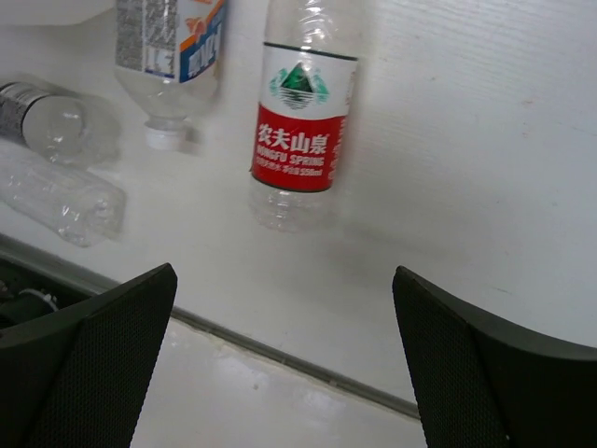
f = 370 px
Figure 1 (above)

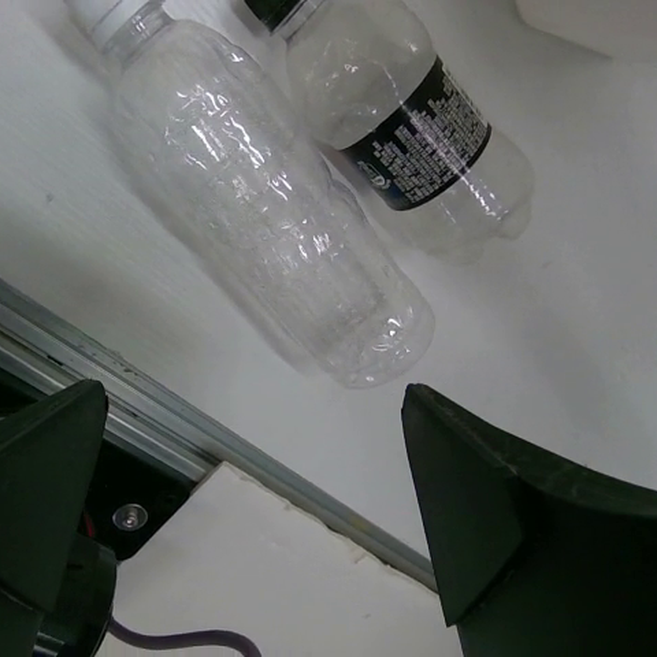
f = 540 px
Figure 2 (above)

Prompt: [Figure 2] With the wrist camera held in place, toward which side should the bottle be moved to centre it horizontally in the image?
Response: right

